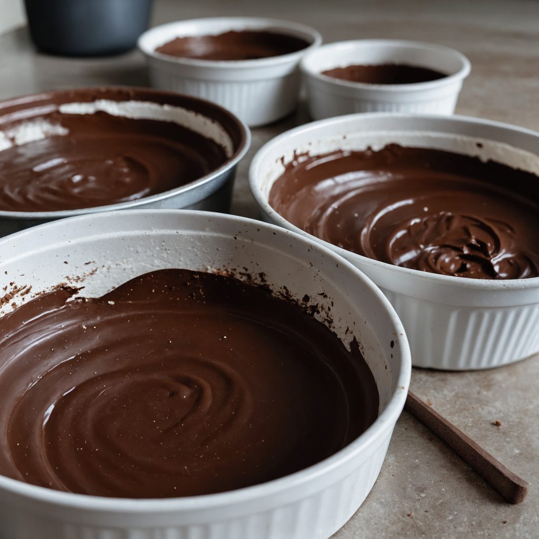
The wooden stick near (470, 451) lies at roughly 344 mm from the camera.
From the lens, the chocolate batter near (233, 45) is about 589 mm away.
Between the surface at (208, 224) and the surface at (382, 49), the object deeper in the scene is the surface at (382, 49).
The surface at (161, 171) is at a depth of 436 mm.
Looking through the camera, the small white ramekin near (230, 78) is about 504 mm away.
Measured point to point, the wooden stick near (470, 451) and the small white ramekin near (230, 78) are 250 mm apart.
